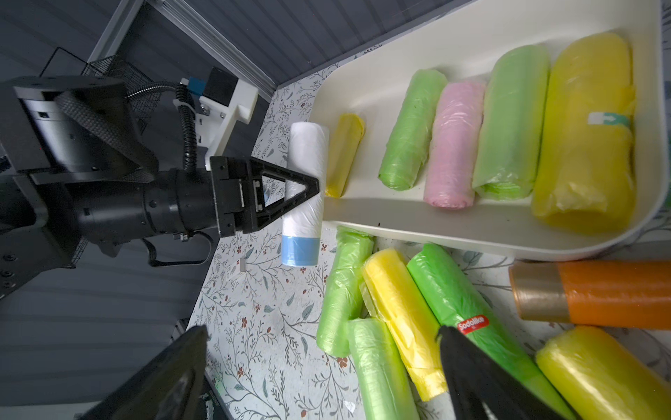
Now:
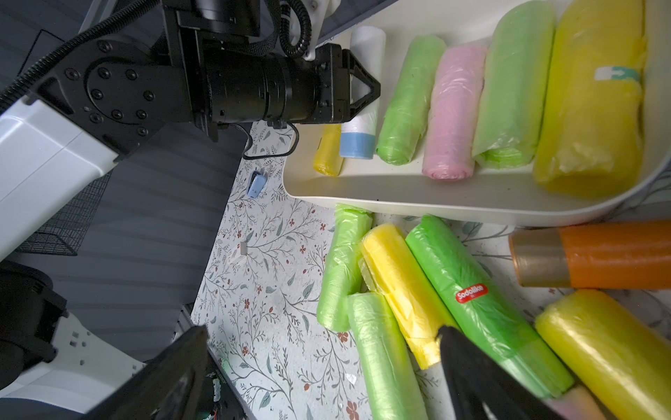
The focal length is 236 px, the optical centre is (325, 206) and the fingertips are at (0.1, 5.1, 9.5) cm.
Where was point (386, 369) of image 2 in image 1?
[386, 399]
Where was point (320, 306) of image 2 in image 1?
[320, 329]
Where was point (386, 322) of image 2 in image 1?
[387, 350]
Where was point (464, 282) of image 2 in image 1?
[465, 312]
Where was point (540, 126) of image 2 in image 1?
[537, 163]
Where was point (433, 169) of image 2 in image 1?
[434, 198]
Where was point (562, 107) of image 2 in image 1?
[558, 147]
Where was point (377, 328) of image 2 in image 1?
[378, 356]
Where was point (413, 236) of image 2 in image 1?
[414, 263]
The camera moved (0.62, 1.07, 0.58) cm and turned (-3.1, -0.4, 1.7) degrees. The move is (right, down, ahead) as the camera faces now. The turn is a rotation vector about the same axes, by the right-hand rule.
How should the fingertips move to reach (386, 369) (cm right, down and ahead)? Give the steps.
Match in image 1: (386, 399)
Lens distortion: small
Without the rotation = (386, 399) rotated by (3.1, 0.4, -1.7) degrees = (391, 377)
Disparity in y = 377 − 369 = 8 px, too small to triangulate
Estimated depth ≈ 22.2 cm
Right of the camera ≈ 5.8 cm
Down from the camera ≈ 14.4 cm
Offset = (right, down, depth) − fingertips = (5.8, 14.4, 22.2) − (0.1, 5.1, 9.5) = (5.7, 9.3, 12.7) cm
Between the fingers? no
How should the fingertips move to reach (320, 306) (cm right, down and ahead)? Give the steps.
Match in image 1: (320, 329)
Lens distortion: small
Without the rotation = (320, 329) rotated by (3.1, 0.4, -1.7) degrees = (325, 313)
Disparity in y = 313 − 306 = 7 px, too small to triangulate
Estimated depth ≈ 29.5 cm
Right of the camera ≈ -0.5 cm
Down from the camera ≈ 11.7 cm
Offset = (right, down, depth) − fingertips = (-0.5, 11.7, 29.5) − (0.1, 5.1, 9.5) = (-0.6, 6.6, 20.0) cm
Between the fingers? no
